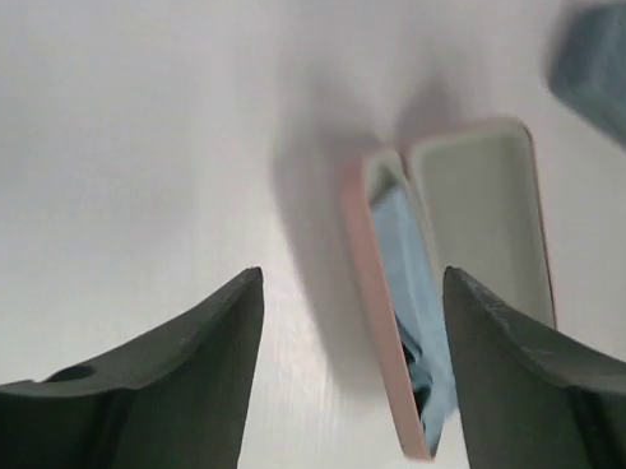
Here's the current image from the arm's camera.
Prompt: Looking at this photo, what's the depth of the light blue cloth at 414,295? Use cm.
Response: 27.0

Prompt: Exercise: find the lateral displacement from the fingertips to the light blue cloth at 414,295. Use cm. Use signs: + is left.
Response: -3.2

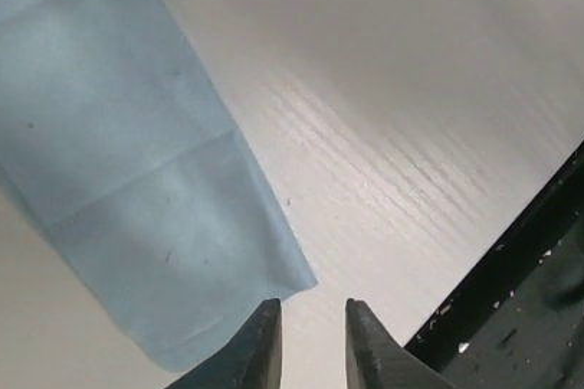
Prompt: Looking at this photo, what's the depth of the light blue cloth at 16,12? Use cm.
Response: 15.2

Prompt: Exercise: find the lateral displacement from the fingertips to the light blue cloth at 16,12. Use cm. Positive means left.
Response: 8.1

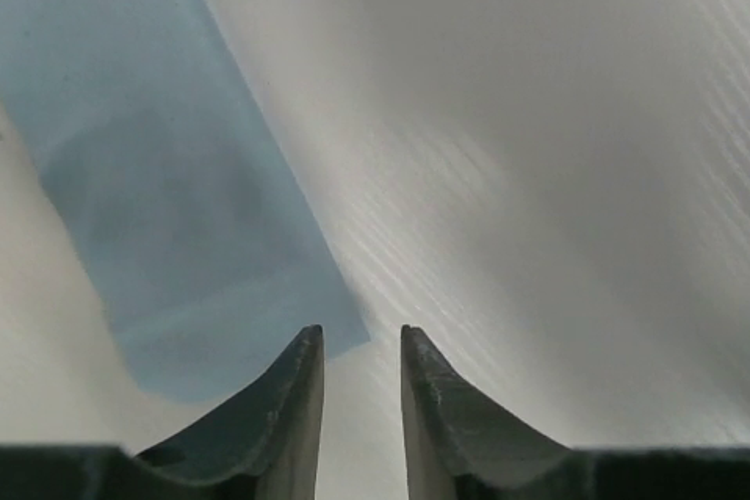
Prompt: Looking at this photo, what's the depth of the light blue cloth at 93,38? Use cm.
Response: 17.1

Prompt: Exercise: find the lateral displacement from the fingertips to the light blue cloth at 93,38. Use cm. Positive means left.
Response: 7.6

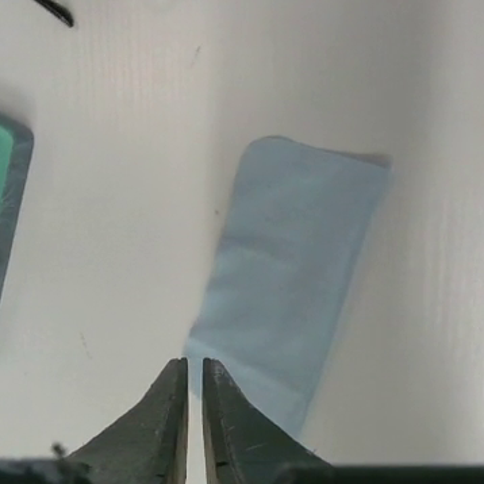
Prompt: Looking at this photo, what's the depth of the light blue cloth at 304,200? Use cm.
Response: 23.7

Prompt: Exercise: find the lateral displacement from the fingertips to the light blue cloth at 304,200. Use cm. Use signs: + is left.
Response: -4.9

